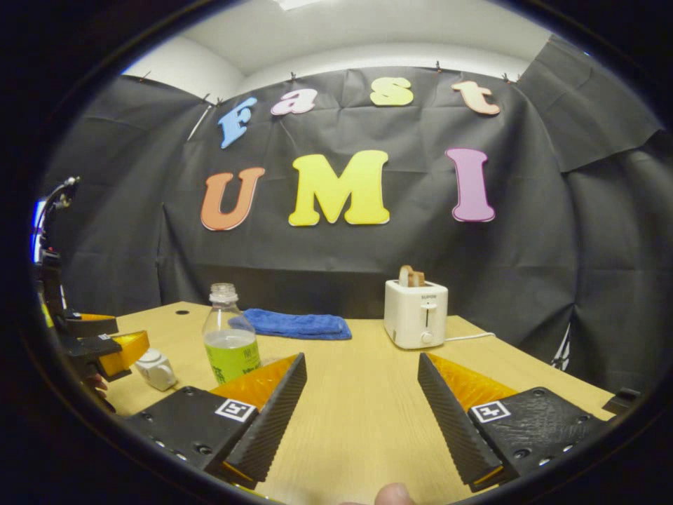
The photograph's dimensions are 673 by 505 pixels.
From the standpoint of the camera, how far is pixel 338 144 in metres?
0.821

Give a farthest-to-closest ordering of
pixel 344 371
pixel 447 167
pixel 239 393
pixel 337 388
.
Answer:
pixel 447 167
pixel 344 371
pixel 337 388
pixel 239 393

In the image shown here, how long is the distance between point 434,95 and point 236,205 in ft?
3.494

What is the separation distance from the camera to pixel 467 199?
0.613 meters

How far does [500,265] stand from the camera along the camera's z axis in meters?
0.577

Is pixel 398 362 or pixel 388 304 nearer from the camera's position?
pixel 398 362

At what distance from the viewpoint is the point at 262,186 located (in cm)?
86.4

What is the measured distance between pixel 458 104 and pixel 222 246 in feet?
4.089

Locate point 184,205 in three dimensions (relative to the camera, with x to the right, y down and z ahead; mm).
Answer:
(-810, -281, 960)

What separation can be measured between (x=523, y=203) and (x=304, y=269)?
2.624 feet

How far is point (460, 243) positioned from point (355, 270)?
0.353 metres

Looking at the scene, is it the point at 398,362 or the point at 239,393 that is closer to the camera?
the point at 239,393

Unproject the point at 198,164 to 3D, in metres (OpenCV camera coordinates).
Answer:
(-0.800, -0.559, 1.010)

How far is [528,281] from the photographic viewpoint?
529 mm

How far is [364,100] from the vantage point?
33.30 inches

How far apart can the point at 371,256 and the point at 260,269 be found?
0.408 meters

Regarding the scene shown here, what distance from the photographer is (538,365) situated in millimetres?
244

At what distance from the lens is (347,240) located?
2.449 feet

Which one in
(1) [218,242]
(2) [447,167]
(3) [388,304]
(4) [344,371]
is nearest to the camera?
(4) [344,371]

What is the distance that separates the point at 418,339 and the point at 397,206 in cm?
48.0

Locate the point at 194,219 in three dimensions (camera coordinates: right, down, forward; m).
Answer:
(-0.693, -0.179, 0.924)

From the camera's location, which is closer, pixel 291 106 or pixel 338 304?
pixel 338 304

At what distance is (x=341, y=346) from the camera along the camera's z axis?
505mm
